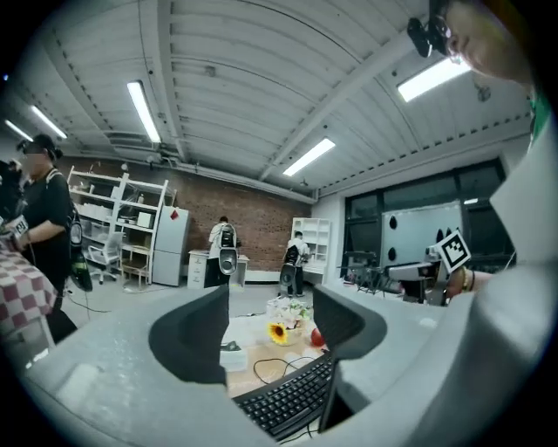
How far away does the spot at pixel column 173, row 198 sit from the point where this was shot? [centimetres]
Around 256.0 centimetres.
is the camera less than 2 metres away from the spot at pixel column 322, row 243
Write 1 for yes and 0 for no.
0
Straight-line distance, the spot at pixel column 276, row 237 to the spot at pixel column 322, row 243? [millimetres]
About 1261 millimetres.
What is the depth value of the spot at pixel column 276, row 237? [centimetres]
About 372.8 centimetres from the camera.
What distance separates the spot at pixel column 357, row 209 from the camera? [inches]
The spot at pixel column 357, row 209 sits about 124.5 inches away.
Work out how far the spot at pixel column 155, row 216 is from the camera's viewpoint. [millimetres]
About 2071 millimetres.
